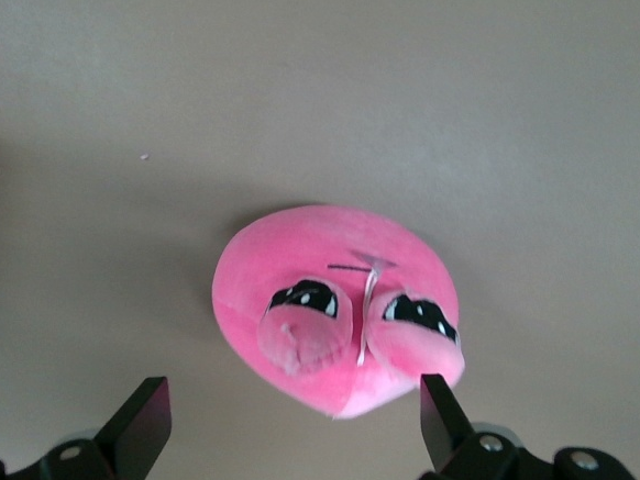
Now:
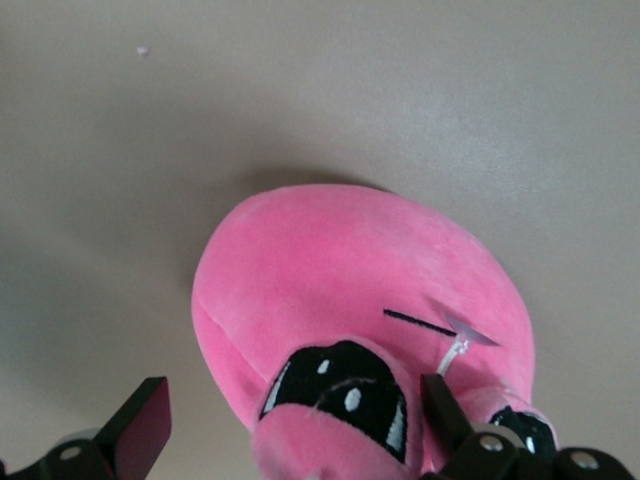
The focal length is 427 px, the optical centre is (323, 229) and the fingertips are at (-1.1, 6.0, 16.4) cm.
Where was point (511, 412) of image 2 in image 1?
[407, 298]
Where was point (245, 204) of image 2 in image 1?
[236, 235]
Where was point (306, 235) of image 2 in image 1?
[274, 237]
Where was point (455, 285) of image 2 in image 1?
[374, 245]
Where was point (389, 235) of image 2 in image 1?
[326, 226]
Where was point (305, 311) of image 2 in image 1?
[280, 277]
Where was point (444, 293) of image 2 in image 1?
[366, 250]
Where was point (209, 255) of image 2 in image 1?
[219, 268]
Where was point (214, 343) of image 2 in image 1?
[231, 320]
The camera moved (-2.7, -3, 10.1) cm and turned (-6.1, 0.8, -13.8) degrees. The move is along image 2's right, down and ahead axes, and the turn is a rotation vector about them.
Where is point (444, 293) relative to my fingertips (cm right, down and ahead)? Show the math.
In image 1: (366, 250)
Lens distortion: small
Without the rotation = (366, 250) rotated by (6.1, -0.8, 13.8) degrees = (359, 214)
Parallax in x = 359 - 444 = -85 px
Pixels from centre = 359 - 323 = 36 px
Depth = (focal length * move right - pixels from centre * move ahead) / parallax = (427 * (-2.7) - 36 * 10.1) / (-85) = (-1152.9 - 363.6) / (-85) = -1516.5 / (-85) = 17.8 cm
Right of the camera = (x - centre x) * depth / focal length = (444 - 323) * 17.8 / 427 = 5.0 cm
Down from the camera = (y - centre y) * depth / focal length = (293 - 229) * 17.8 / 427 = 2.7 cm
Offset = (right, down, depth) - fingertips = (5.0, 2.7, 17.8) - (-1.1, 6.0, 16.4) = (6.1, -3.3, 1.4) cm
Is that point where the fingertips would close? no
